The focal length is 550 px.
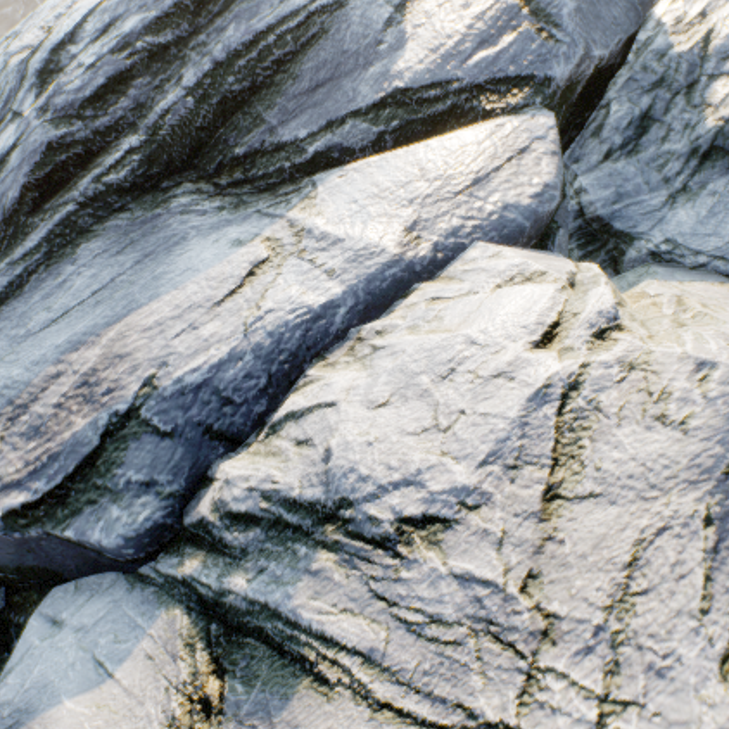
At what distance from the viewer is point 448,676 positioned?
10.1 ft

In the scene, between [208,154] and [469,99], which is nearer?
[469,99]

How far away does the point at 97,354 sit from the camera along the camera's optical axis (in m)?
6.39

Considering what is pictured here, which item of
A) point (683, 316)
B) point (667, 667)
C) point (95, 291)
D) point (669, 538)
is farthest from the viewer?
point (95, 291)

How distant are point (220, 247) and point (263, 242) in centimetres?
68

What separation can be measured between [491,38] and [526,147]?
2.51 meters

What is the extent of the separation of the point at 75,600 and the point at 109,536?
4.36ft

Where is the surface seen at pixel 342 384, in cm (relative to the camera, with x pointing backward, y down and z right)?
(-473, 15, -19)

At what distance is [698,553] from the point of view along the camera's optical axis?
8.89 feet

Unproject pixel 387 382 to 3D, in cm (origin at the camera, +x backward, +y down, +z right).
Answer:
(-447, 12, 18)

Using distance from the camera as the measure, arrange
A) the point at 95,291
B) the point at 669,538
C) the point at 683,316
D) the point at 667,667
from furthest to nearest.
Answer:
the point at 95,291 → the point at 683,316 → the point at 669,538 → the point at 667,667

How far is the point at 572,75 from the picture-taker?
279 inches

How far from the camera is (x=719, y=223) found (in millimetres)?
6710

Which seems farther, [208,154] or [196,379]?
[208,154]

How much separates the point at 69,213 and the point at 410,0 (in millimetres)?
6528

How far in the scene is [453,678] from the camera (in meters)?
3.06

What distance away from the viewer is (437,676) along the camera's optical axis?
312 centimetres

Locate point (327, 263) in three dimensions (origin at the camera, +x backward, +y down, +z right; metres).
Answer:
(-6.07, -1.15, -0.43)

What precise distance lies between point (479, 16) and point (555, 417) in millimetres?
6947

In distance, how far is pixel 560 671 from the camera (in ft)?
9.11

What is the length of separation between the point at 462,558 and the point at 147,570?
3.48 meters

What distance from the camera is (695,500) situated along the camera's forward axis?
284 centimetres

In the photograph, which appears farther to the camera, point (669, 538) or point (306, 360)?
point (306, 360)
